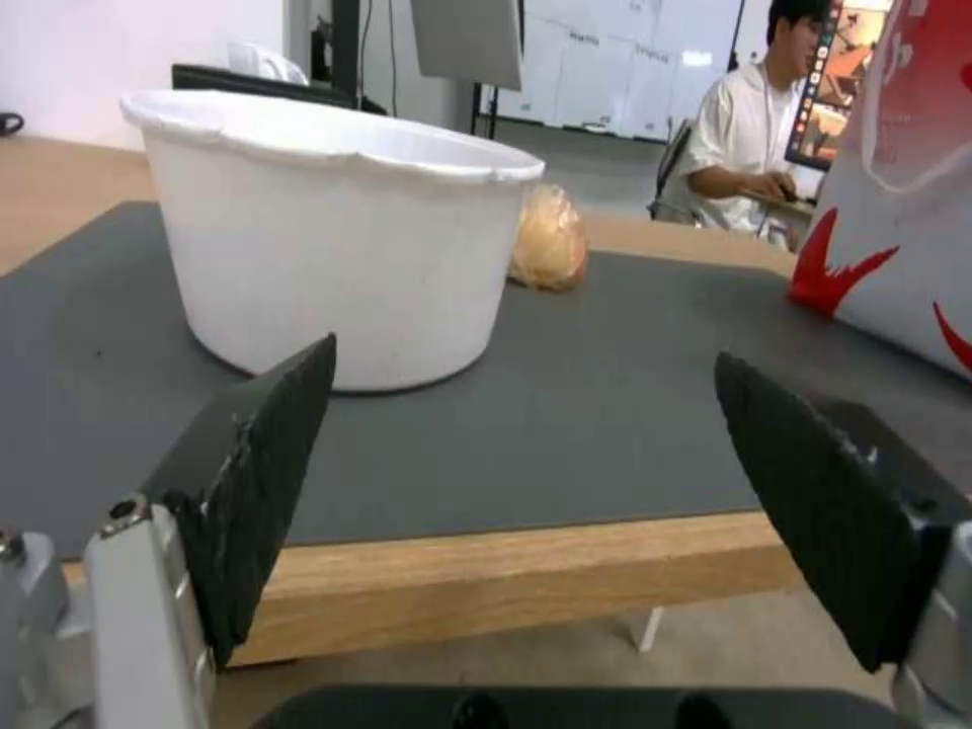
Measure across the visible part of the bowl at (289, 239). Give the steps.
True span: about 19.1 cm
Endpoints: (162, 216), (505, 280)
Span in the image = sqrt((505 - 162)^2 + (280 - 216)^2) = 349 px
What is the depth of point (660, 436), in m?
0.311
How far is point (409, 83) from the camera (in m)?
2.866
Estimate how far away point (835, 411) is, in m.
0.095
